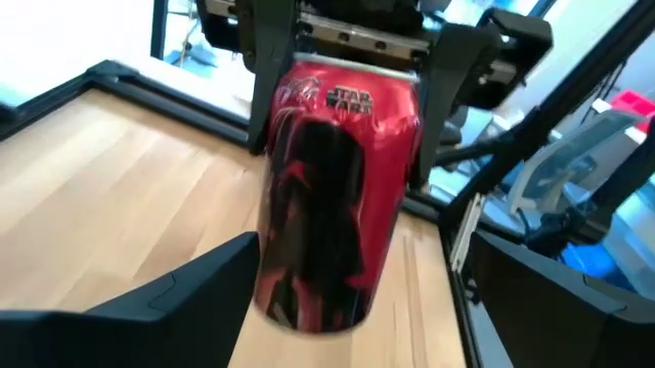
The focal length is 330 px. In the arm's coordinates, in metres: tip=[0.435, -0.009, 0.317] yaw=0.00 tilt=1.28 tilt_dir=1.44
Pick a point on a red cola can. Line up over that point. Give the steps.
Red cola can: at (344, 134)
Where the gripper would land: (340, 272)
Offset right in the image ≈ -0.018 m
Offset up in the image ≈ 0.020 m
Image right, in the arm's axes = (cos(yaw), sin(yaw)) = (cos(0.00), sin(0.00)) = (1.000, 0.000)
Image up, in the arm's axes = (-sin(yaw), cos(yaw)) = (0.000, 1.000)
Move = offset right · image right + offset up · image up = -0.018 · (1.000, 0.000) + 0.020 · (0.000, 1.000) = (-0.018, 0.020) m
Target = tip + move = (0.435, -0.009) + (-0.018, 0.020) = (0.417, 0.011) m
Length of the move = √((-0.018)² + 0.020²) = 0.027 m
Lined up before the move (within 0.02 m)? 0.027 ≥ 0.02, so no
